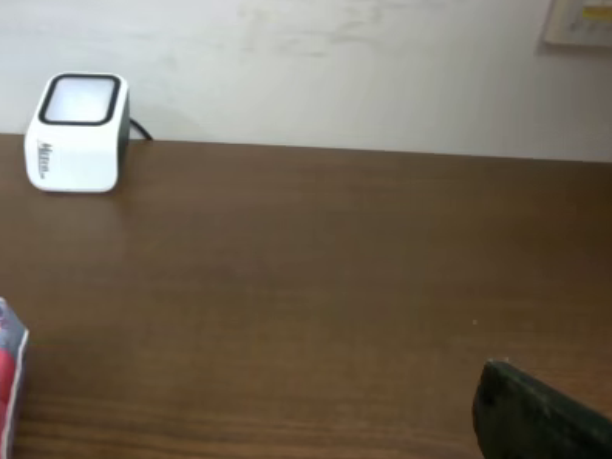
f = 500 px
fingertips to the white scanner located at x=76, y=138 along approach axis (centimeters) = 39
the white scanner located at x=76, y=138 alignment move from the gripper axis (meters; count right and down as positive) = [-0.15, 0.07]
